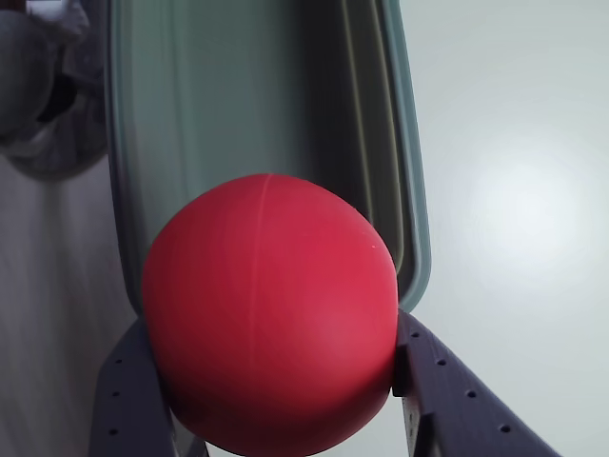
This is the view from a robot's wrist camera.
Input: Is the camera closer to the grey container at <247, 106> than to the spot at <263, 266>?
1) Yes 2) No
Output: 2
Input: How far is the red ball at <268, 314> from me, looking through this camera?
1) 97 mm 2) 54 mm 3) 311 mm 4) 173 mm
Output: 1
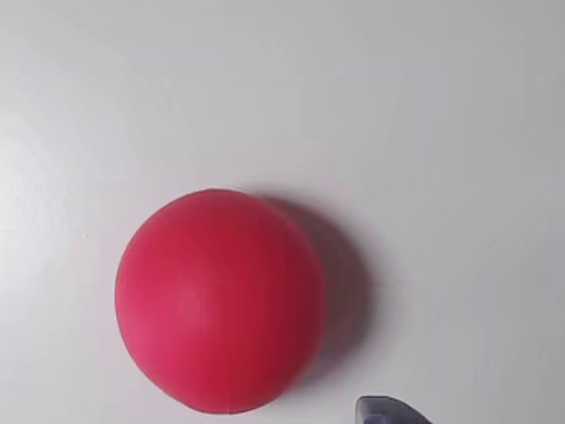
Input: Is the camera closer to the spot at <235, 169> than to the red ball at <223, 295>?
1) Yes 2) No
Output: 2
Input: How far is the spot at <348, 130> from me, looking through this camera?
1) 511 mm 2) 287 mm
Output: 2
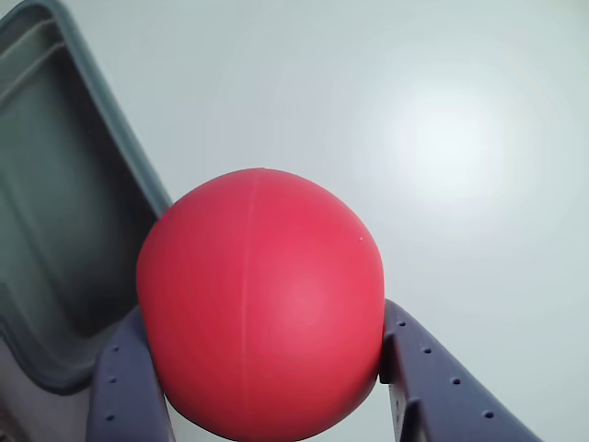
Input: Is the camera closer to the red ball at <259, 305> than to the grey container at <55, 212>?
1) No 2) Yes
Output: 2
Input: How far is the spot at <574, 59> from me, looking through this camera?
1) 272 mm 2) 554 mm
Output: 1
